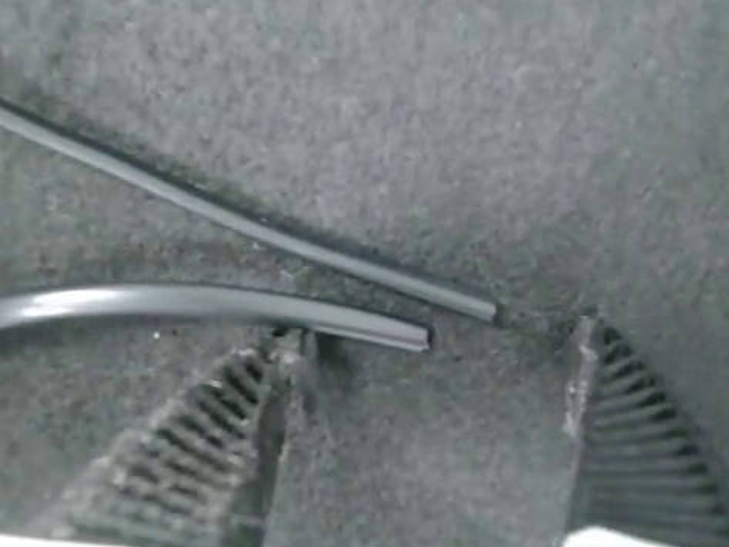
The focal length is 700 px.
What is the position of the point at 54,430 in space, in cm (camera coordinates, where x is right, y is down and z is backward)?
(-5.8, 2.9, -13.2)

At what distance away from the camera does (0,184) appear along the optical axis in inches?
4.62

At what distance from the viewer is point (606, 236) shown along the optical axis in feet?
0.391

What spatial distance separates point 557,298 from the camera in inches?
4.82

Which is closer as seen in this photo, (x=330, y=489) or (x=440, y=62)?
(x=440, y=62)

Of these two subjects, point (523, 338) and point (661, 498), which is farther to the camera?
point (523, 338)

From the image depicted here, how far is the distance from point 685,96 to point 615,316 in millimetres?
38

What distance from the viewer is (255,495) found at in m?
0.097

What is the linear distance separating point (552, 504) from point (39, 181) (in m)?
0.109

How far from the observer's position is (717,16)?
0.109 m

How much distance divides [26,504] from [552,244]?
0.111 m

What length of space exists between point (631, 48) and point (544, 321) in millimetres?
47

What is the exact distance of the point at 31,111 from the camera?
0.114 meters

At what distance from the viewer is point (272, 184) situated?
0.384 ft

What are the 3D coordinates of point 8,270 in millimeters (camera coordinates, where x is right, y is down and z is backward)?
(-62, -1, -122)

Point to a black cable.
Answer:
(187,305)

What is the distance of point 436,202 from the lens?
0.386 ft

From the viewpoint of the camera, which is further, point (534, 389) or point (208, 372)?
point (534, 389)
